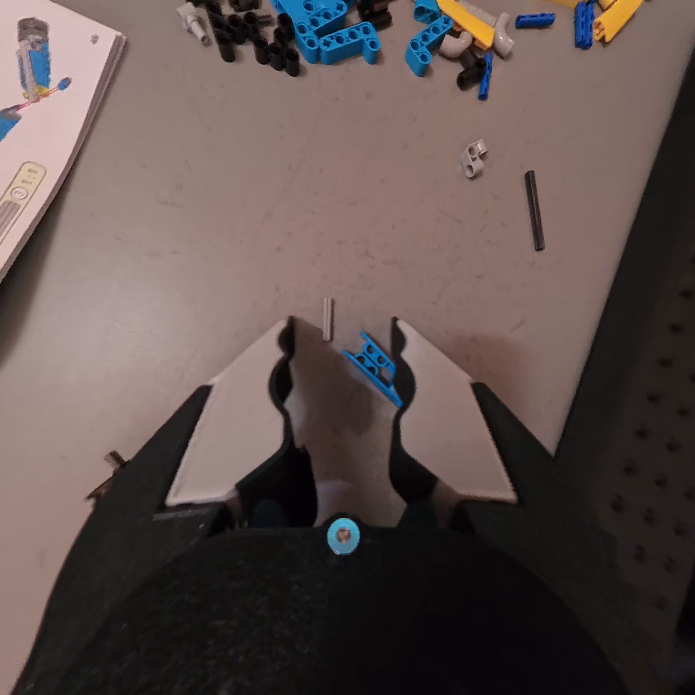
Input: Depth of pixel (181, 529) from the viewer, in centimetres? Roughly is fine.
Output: 6 centimetres
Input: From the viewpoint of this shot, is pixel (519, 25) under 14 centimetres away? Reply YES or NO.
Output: NO
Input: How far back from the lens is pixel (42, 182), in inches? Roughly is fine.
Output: 5 inches
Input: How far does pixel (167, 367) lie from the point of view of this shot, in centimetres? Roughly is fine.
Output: 15 centimetres
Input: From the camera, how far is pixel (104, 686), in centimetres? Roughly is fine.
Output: 4 centimetres
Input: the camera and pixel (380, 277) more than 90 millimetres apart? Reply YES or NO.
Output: YES
